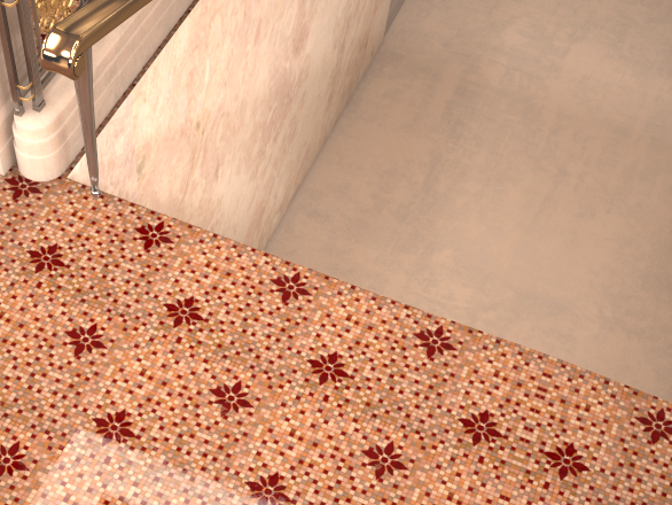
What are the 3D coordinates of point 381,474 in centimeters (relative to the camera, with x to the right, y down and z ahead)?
(15, 73, 332)

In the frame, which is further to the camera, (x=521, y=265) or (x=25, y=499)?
(x=521, y=265)

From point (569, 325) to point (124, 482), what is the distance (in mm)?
5113

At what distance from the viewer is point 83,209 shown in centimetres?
392

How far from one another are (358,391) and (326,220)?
4617 millimetres

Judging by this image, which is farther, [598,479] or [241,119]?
[241,119]

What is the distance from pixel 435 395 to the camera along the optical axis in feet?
11.7

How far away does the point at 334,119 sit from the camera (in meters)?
8.66

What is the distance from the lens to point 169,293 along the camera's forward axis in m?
3.71

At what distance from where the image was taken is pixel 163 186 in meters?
5.14

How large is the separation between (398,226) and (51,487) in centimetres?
527

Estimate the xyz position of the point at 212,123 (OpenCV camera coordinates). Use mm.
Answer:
(-665, -684, 5575)

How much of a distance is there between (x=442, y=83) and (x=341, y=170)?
1.43 m

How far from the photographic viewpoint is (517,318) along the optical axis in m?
7.67

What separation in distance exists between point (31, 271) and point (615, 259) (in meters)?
5.54

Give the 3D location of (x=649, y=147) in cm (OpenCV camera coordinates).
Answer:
(263, -85, 903)

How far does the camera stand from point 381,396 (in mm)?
3523

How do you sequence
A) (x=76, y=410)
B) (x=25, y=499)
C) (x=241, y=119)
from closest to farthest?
(x=25, y=499) < (x=76, y=410) < (x=241, y=119)

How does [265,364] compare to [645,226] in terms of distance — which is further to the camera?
[645,226]

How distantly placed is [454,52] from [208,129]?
451cm

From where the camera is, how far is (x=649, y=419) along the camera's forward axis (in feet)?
11.8

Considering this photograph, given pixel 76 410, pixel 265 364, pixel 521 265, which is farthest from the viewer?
pixel 521 265

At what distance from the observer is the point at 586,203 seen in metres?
8.52
